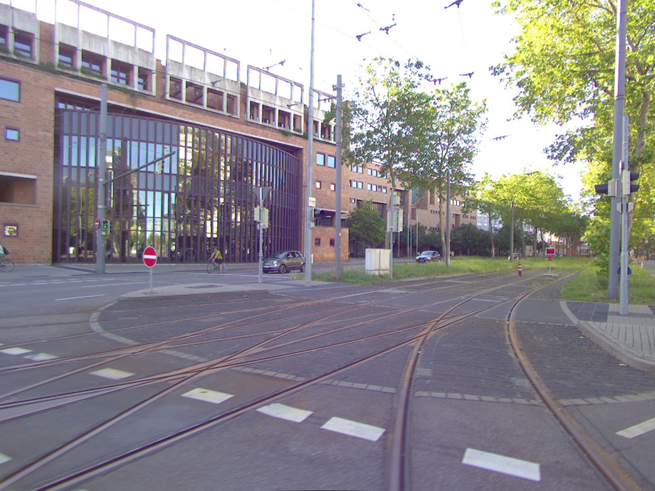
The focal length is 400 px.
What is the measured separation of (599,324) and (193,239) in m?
32.5

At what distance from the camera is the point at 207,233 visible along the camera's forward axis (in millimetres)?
35618

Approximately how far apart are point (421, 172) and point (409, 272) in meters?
12.5

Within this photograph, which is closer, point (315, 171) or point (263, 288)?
point (263, 288)

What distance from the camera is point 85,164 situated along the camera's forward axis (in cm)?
3155

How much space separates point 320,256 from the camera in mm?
49019

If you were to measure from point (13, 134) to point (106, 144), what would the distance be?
19.2 ft

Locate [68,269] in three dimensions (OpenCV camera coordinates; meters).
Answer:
(-16.66, 1.49, 25.86)

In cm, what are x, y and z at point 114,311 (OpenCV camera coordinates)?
(-456, 135, 860)

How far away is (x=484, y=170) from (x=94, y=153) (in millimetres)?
41983

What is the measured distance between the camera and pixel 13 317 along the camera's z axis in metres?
7.72

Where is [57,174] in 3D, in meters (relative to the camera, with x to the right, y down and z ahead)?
(-20.68, -5.21, 30.83)

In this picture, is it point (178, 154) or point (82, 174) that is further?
point (178, 154)

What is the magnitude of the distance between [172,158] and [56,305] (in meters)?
26.7

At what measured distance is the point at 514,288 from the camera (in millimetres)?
13885

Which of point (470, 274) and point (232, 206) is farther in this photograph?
point (232, 206)

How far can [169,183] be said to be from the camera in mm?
33841

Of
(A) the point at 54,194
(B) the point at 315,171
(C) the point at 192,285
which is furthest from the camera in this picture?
(B) the point at 315,171

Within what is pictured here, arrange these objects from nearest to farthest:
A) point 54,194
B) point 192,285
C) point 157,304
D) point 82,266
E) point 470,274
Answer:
point 157,304 → point 192,285 → point 470,274 → point 82,266 → point 54,194

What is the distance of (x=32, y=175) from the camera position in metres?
29.6

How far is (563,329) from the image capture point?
22.4ft

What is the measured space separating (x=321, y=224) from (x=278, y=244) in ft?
25.8

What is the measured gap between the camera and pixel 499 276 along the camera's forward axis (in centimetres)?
1898
